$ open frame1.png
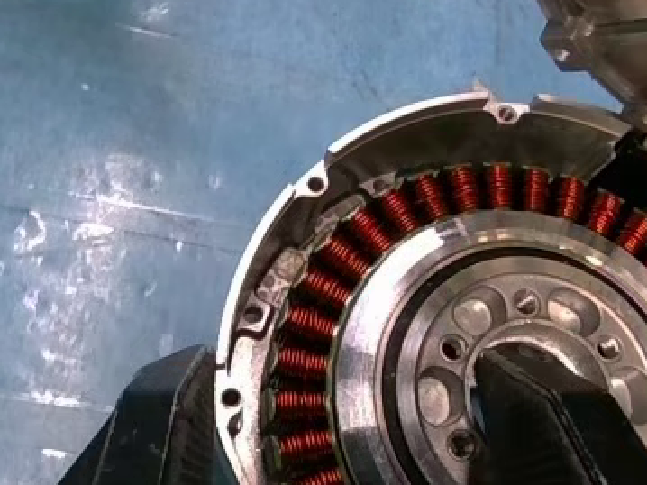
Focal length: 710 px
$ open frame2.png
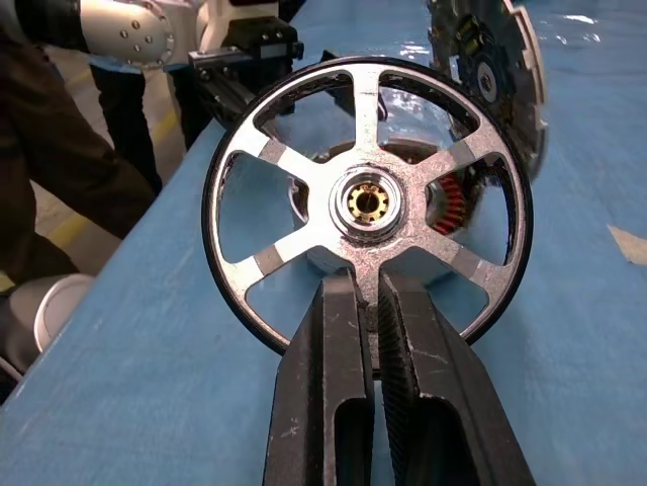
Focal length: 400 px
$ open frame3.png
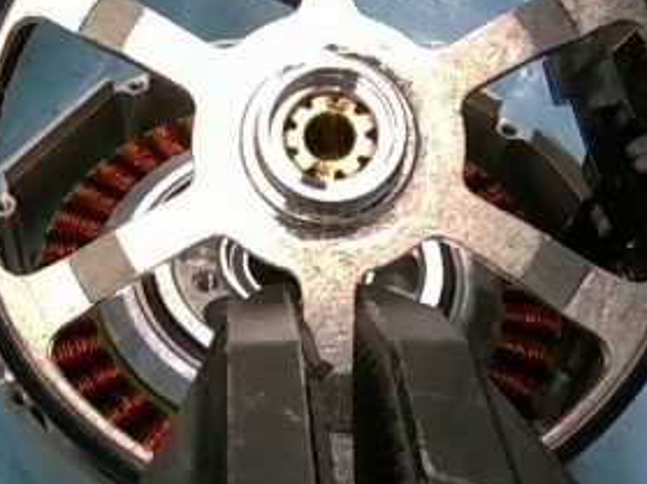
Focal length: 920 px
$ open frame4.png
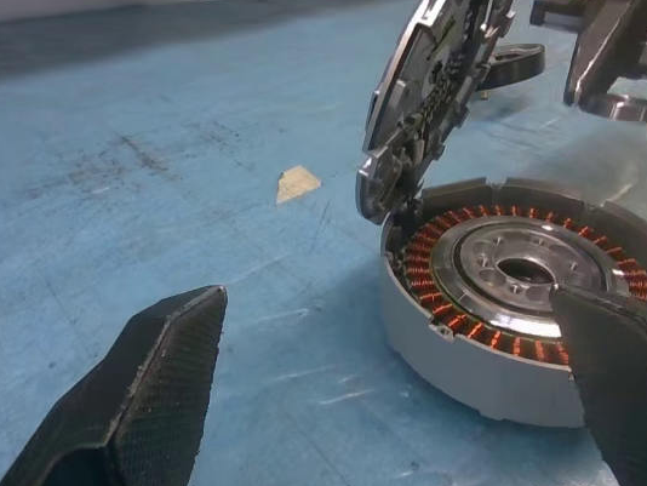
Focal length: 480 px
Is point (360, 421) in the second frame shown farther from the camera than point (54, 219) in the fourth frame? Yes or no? No
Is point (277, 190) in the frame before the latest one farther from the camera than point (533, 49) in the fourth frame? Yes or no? No
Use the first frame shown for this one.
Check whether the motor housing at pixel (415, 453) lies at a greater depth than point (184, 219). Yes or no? No
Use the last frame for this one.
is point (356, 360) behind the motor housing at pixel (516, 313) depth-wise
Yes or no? Yes
